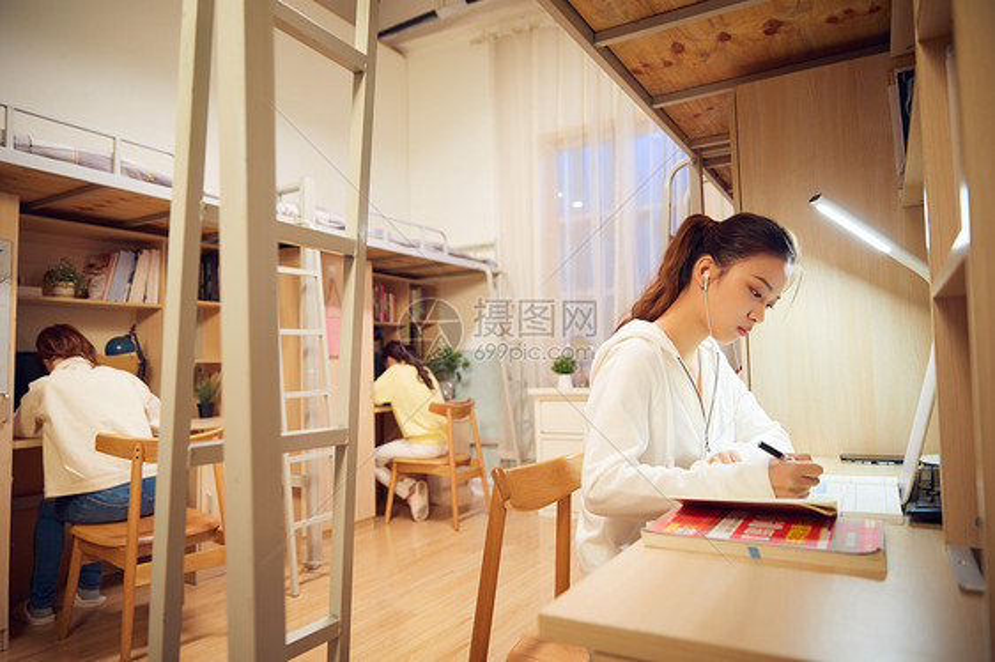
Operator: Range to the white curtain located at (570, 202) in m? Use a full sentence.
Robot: The distance between the lens and the white curtain located at (570, 202) is 4.28 meters.
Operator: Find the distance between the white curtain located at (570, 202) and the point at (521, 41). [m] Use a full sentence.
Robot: The white curtain located at (570, 202) and the point at (521, 41) are 1.00 meters apart.
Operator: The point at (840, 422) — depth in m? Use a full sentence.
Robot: The image puts the point at (840, 422) at a depth of 1.66 meters.
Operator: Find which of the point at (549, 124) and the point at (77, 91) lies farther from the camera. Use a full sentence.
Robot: Of the point at (549, 124) and the point at (77, 91), the more distant from the viewpoint is the point at (549, 124).
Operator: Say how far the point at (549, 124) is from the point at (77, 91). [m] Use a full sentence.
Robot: The segment joining the point at (549, 124) and the point at (77, 91) has a length of 2.30 meters.
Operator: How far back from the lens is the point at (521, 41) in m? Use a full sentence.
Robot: The camera sees the point at (521, 41) at a depth of 4.49 meters.
